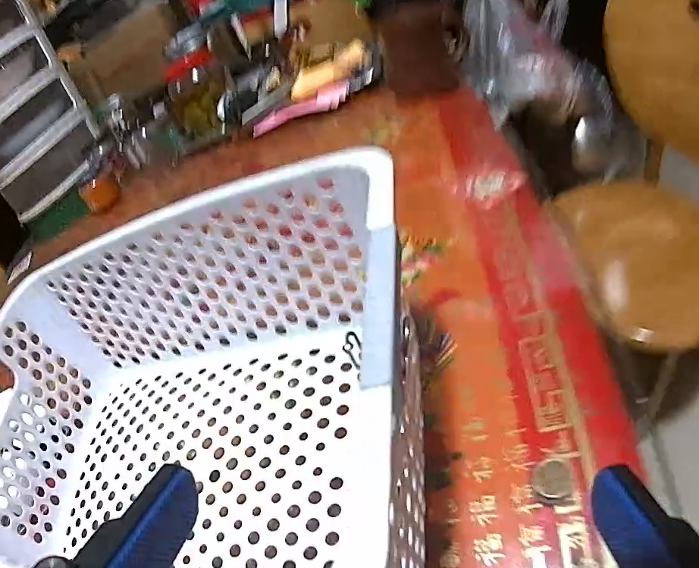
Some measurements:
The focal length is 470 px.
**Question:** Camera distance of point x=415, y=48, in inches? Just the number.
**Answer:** 21.1

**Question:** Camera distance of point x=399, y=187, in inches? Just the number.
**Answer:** 17.3

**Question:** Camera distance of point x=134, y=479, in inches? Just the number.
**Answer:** 11.0

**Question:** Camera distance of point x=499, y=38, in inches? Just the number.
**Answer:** 29.1

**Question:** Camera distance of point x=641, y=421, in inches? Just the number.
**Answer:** 8.2

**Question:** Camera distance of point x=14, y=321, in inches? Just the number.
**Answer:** 11.5

